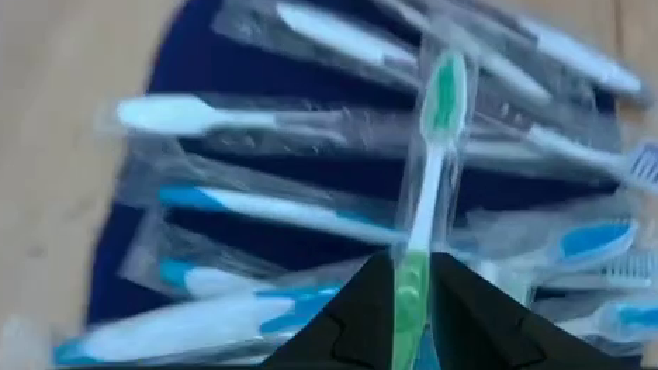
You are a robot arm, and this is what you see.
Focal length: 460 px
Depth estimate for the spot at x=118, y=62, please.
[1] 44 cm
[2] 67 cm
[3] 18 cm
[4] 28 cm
3
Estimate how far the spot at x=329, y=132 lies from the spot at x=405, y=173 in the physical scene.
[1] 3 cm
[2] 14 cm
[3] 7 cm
1
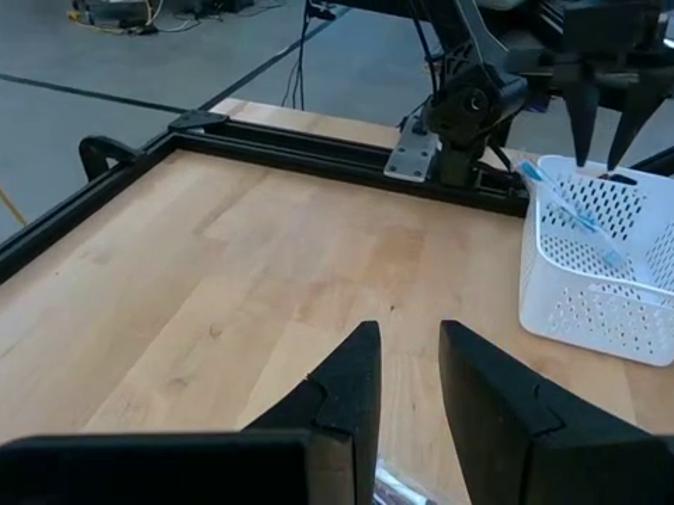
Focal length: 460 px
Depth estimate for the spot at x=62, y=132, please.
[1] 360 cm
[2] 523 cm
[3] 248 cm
3
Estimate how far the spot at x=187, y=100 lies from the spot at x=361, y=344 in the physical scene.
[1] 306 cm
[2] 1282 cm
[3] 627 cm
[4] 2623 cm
1
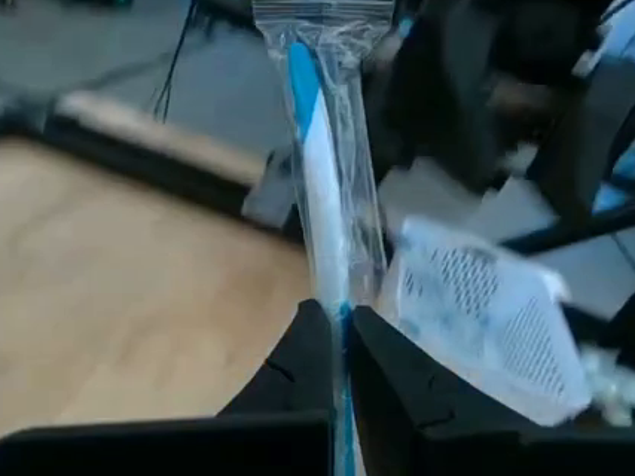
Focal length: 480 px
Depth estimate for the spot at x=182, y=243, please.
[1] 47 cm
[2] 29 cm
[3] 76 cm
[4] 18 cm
1
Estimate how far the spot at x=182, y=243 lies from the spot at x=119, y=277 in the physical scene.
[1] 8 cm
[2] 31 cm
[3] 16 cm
1
